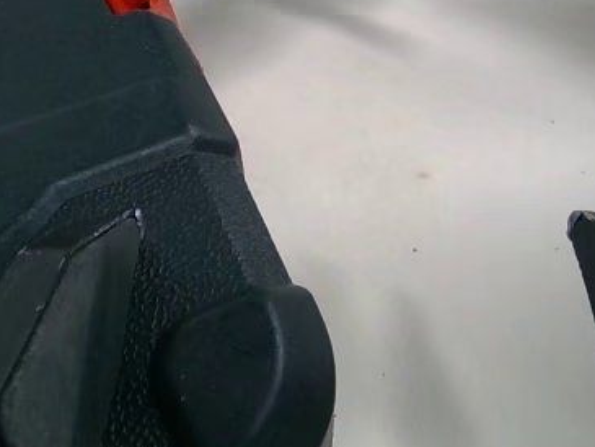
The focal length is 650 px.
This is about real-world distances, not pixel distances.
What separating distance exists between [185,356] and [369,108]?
0.120m

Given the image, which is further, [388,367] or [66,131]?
[388,367]

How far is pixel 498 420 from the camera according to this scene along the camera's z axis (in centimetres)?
14.7

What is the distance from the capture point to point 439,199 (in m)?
0.178

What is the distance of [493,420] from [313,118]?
96 millimetres

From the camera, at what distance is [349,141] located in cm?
18.6

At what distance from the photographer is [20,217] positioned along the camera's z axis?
10.4cm

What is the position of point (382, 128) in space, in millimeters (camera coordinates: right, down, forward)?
(25, -28, 190)

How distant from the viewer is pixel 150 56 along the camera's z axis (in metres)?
0.125

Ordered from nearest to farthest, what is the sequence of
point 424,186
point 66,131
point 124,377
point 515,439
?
point 124,377, point 66,131, point 515,439, point 424,186

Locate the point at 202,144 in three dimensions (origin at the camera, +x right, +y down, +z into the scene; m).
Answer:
(-0.017, -0.014, 0.116)

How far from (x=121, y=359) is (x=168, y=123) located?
1.78 inches

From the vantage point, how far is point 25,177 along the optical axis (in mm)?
107

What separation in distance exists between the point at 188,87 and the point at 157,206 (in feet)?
0.090

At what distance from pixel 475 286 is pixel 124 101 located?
0.322 ft

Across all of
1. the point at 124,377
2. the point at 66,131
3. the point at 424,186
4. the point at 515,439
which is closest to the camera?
the point at 124,377

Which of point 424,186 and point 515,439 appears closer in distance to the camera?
point 515,439

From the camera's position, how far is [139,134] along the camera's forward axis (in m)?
0.114

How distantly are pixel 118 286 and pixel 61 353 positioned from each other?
0.77 inches

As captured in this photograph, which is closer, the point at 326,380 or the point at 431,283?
the point at 326,380

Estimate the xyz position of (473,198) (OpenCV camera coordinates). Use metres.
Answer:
(0.049, -0.007, 0.179)

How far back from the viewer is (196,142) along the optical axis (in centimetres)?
11.5

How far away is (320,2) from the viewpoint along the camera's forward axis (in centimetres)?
21.7
